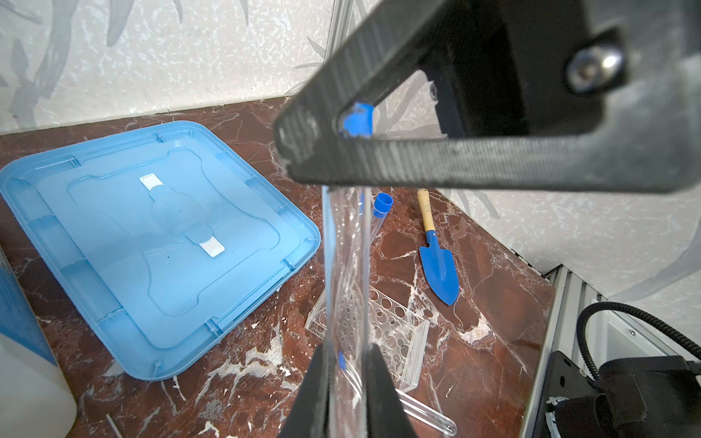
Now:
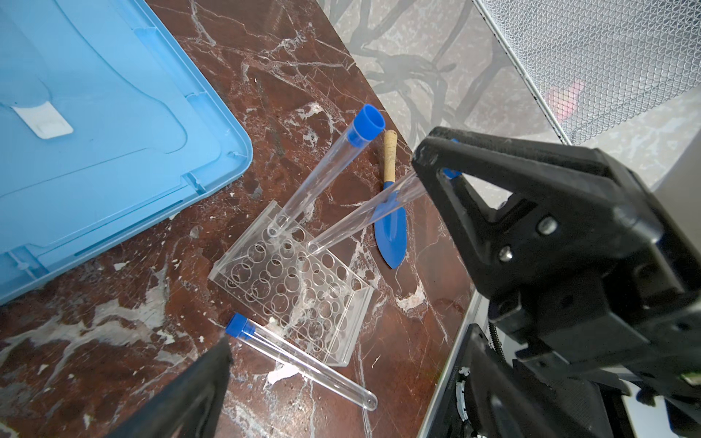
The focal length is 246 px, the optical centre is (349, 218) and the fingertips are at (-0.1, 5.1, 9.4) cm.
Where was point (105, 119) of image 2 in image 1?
[237, 237]
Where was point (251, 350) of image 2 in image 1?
[345, 380]
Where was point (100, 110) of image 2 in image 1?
[234, 233]
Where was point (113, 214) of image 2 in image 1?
[248, 293]
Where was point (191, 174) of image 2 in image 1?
[285, 259]
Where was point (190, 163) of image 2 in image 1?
[284, 252]
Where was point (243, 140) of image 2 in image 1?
[312, 228]
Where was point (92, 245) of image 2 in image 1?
[240, 313]
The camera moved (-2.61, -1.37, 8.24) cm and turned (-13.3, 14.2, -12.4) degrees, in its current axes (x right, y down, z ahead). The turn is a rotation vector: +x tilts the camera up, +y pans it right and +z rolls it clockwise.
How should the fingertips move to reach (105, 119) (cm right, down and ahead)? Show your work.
Same point in image 1: (237, 237)
Lens distortion: small
With the camera's turn undone = (237, 237) rotated by (13.3, -14.2, 12.4) degrees = (153, 141)
Parallax in x = 153 − 105 = 48 px
Pixels from centre = 153 − 349 = -196 px
Depth = (focal length × move right − pixels from centre × move ahead) ÷ parallax = (246 × (-2.61) − (-196) × 8.24) ÷ 48 = (-642.06 − (-1615.04)) ÷ 48 = 972.98 ÷ 48 = 20.3 cm
Right of the camera ≈ -20.1 cm
Down from the camera ≈ -7.7 cm
Offset = (right, down, depth) − fingertips = (-20.1, -7.7, 20.3) − (-0.1, 5.1, 9.4) = (-20.0, -12.8, 10.9) cm
Between the fingers? no
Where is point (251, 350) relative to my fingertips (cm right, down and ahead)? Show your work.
Same point in image 1: (345, 380)
Lens distortion: small, but non-square pixels can throw off triangulation
Depth by eye ≈ 20.4 cm
Right of the camera ≈ -8.1 cm
Down from the camera ≈ 10.3 cm
Offset = (right, down, depth) − fingertips = (-8.1, 10.3, 20.4) − (-0.1, 5.1, 9.4) = (-8.0, 5.2, 11.0) cm
Between the fingers? no
